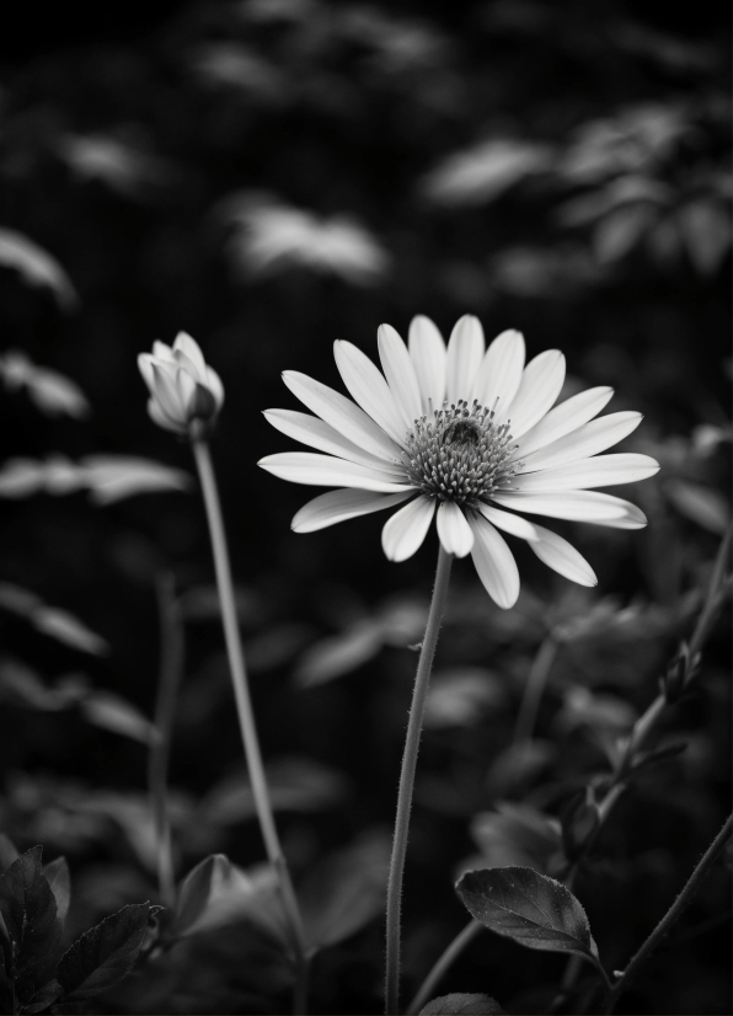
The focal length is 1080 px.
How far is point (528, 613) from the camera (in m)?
0.25
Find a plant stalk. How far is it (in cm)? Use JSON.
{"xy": [250, 716], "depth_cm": 19.3}
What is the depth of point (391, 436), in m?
0.18
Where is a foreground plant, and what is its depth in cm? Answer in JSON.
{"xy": [456, 479], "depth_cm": 17.1}
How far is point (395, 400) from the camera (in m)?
0.18
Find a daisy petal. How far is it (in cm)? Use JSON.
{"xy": [330, 472], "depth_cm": 15.3}
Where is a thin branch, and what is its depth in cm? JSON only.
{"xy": [165, 731], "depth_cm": 21.8}
